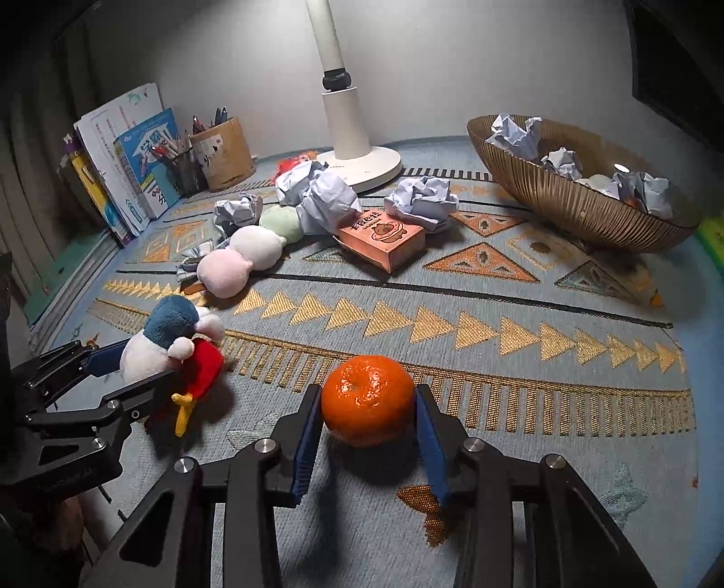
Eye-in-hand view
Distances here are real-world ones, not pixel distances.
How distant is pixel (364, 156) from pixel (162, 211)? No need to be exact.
17 inches
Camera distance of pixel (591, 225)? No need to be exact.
5 inches
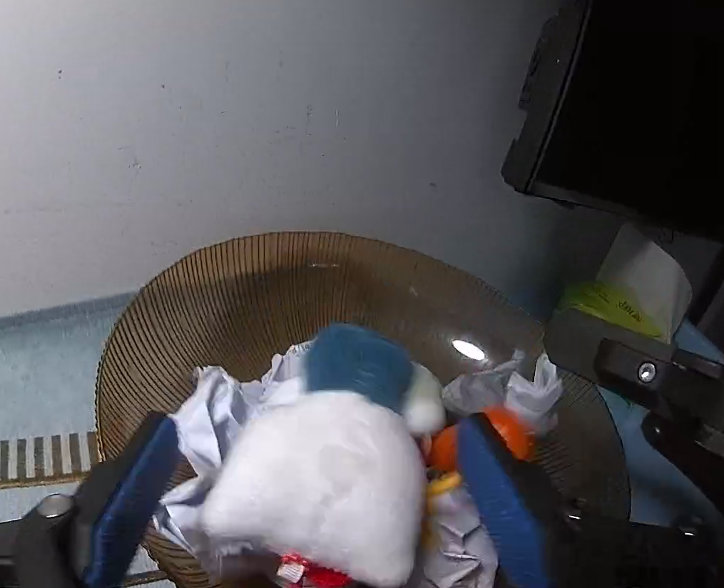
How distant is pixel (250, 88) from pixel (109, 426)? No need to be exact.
7 inches
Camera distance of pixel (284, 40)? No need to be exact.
8 inches
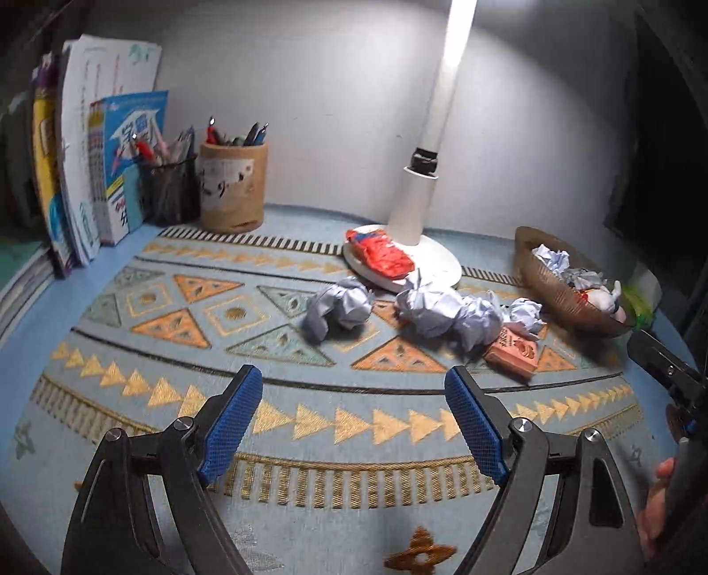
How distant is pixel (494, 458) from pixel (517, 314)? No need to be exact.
9 inches
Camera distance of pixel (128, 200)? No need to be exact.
11 inches
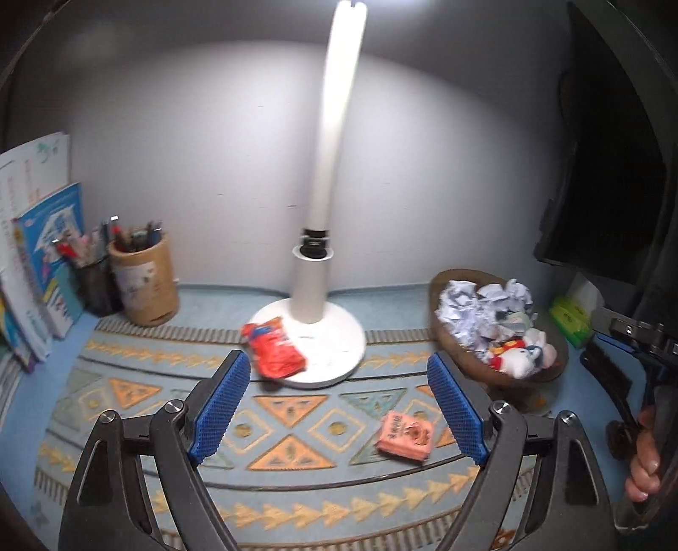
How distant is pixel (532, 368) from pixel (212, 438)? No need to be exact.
13 inches
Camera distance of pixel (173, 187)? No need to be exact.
12 inches
